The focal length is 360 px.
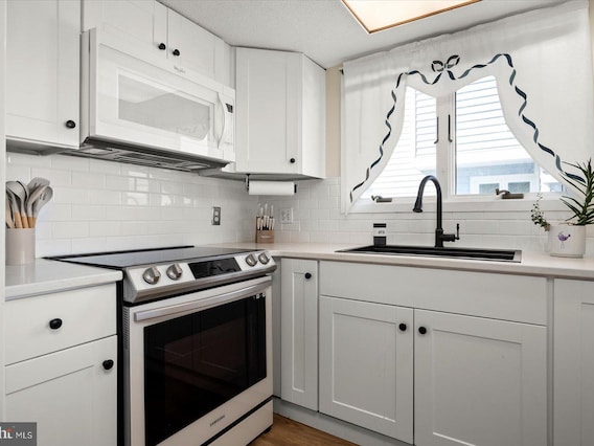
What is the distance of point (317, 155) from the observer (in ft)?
8.48

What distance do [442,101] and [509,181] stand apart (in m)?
0.63

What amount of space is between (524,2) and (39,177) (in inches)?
99.4

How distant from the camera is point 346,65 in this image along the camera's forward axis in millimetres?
2543

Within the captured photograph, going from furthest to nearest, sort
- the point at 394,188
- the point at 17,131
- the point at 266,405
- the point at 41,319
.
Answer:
the point at 394,188 > the point at 266,405 > the point at 17,131 > the point at 41,319

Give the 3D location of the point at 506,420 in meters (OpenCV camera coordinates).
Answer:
(0.85, 0.80, 1.46)

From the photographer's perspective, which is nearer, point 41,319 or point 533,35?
point 41,319

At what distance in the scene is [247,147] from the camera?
7.64ft

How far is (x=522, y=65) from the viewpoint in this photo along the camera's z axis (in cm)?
197

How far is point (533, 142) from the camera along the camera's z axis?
6.32ft

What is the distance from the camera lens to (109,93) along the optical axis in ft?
5.01

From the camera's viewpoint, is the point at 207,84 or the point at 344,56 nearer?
the point at 207,84

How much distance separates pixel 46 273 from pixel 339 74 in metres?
2.20

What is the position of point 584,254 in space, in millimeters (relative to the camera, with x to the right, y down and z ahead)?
(1372, 152, 1727)

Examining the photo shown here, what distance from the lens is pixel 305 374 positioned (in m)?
1.97

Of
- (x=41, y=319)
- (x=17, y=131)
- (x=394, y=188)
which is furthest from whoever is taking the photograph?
(x=394, y=188)

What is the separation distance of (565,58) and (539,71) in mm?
120

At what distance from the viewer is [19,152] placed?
1605mm

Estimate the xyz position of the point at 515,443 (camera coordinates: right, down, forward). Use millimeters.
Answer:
(871, 879, 1445)

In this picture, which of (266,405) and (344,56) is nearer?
(266,405)

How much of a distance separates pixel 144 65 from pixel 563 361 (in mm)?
2110

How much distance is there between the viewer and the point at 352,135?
8.28 feet

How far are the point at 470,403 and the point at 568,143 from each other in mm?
1369
